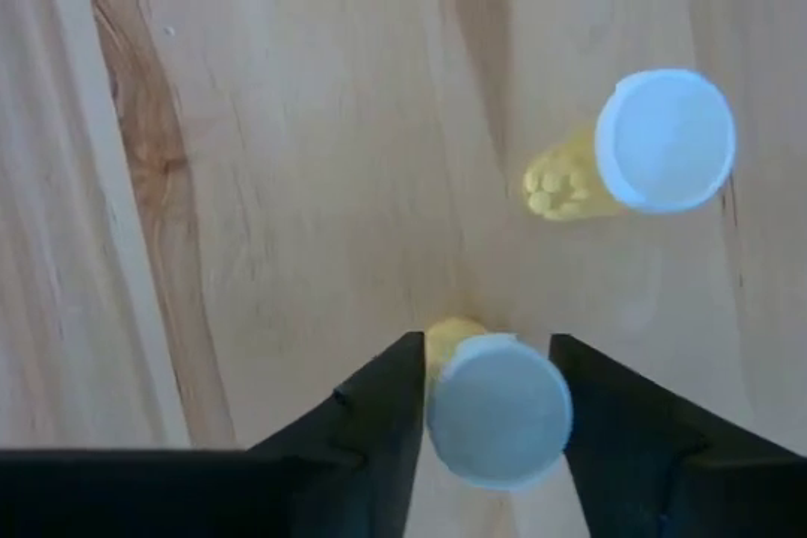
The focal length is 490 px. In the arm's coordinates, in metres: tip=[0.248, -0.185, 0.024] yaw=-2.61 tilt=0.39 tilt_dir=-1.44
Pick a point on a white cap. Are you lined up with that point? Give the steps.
White cap: pixel (434, 426)
Spot straight below the gripper: (496, 357)
Gap right in the picture ≈ -0.017 m
Gap up in the picture ≈ -0.007 m
Picture right, in the arm's axes = (cos(yaw), sin(yaw)) = (cos(-2.61), sin(-2.61)) = (-0.862, -0.507)
Picture up, in the arm's axes = (-sin(yaw), cos(yaw)) = (0.507, -0.862)
Move = gap right * picture right + gap up * picture up = -0.017 * (-0.862, -0.507) + (-0.007) * (0.507, -0.862) = (0.011, 0.015) m
Target = tip + move = (0.248, -0.185) + (0.011, 0.015) = (0.259, -0.170) m
Length of the move = sqrt(0.011^2 + 0.015^2) = 0.019 m
Lined up (within 0.02 m)? 0.019 < 0.02, so yes
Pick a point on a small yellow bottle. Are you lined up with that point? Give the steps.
Small yellow bottle: pixel (493, 411)
Spot straight below the gripper: (496, 357)
Gap right in the picture ≈ -0.008 m
Gap up in the picture ≈ -0.005 m
Picture right, in the arm's axes = (cos(yaw), sin(yaw)) = (cos(-2.61), sin(-2.61)) = (-0.862, -0.507)
Picture up, in the arm's axes = (-sin(yaw), cos(yaw)) = (0.507, -0.862)
Move = gap right * picture right + gap up * picture up = -0.008 * (-0.862, -0.507) + (-0.005) * (0.507, -0.862) = (0.004, 0.008) m
Target = tip + move = (0.248, -0.185) + (0.004, 0.008) = (0.252, -0.177) m
Length of the move = sqrt(0.004^2 + 0.008^2) = 0.009 m
Lined up (within 0.02 m)? 0.009 < 0.02, so yes
